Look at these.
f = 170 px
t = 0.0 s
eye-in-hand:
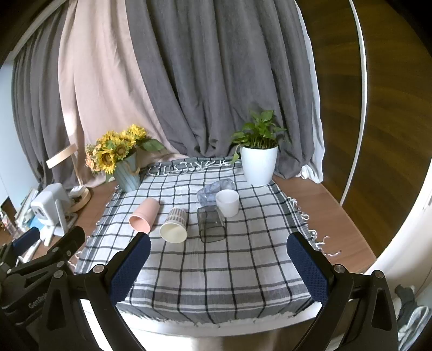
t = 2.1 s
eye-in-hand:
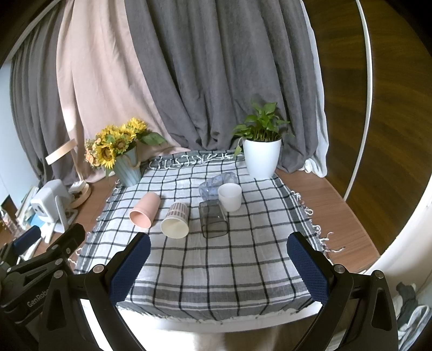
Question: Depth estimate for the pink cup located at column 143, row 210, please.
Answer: About 43.4 cm.

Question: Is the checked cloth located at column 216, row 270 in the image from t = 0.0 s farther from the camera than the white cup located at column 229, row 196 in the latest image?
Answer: No.

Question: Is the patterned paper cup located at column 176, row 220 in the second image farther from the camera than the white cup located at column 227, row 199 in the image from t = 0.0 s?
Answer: No.

